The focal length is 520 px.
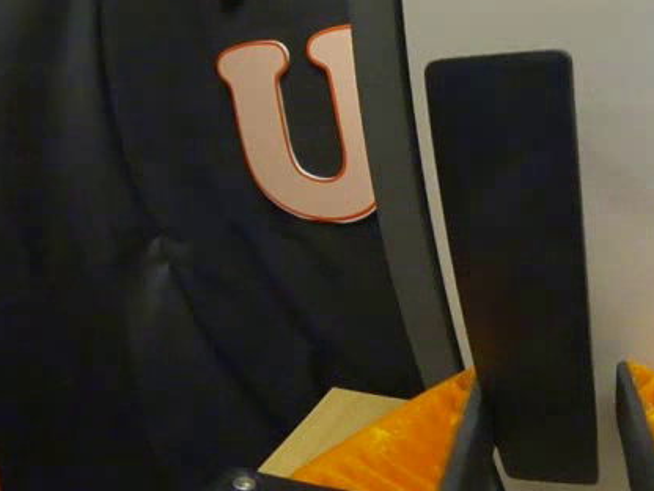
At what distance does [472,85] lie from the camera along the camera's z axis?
0.095 m

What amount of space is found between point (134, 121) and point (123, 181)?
100mm

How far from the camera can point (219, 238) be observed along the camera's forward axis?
70.7cm

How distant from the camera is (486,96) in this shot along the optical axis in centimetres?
9.4

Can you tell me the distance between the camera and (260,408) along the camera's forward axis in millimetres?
912

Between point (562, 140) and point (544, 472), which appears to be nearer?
point (562, 140)

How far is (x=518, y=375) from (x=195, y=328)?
0.749 meters

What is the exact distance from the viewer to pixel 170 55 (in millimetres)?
583

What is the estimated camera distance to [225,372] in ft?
2.830

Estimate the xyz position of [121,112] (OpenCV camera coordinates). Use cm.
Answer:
(-29.5, -17.3, 63.3)

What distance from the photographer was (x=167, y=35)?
572mm

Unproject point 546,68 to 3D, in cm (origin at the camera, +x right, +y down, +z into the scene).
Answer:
(4.2, -3.9, 8.5)

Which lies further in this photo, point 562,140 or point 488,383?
point 488,383

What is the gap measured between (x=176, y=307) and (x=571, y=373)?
74.9cm

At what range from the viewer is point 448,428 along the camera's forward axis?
0.388 ft

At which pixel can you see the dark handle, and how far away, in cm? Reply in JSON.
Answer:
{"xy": [513, 254], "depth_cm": 10.8}

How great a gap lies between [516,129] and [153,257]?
72.9 cm
